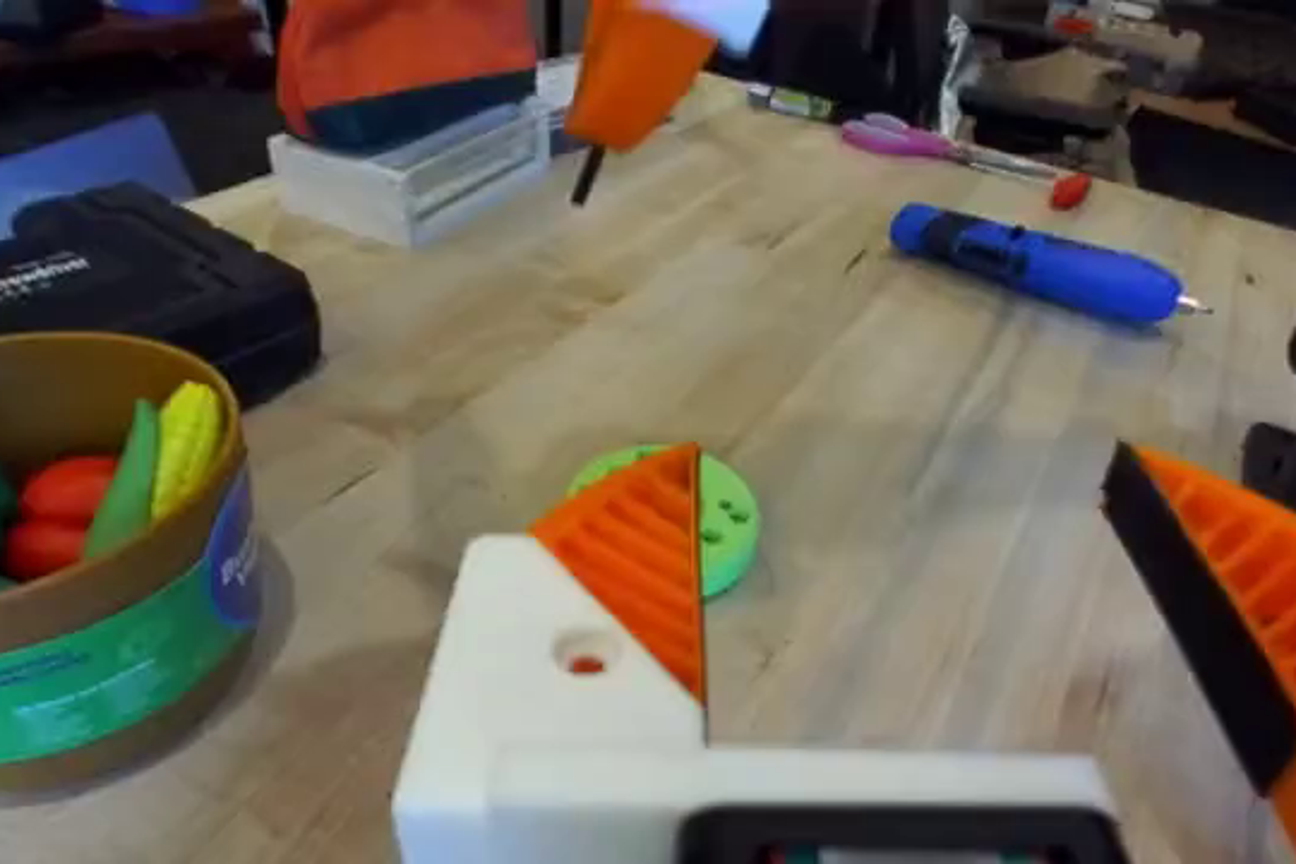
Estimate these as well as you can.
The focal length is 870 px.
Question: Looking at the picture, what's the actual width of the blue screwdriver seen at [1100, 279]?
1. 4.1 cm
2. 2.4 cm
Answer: 1

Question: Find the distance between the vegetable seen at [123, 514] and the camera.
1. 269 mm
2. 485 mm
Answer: 1

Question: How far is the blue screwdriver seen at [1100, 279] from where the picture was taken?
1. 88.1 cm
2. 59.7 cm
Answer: 2

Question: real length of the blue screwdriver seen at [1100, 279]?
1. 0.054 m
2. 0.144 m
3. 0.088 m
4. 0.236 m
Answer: 4

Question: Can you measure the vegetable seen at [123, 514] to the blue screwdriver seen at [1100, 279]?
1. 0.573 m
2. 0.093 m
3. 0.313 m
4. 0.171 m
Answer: 1

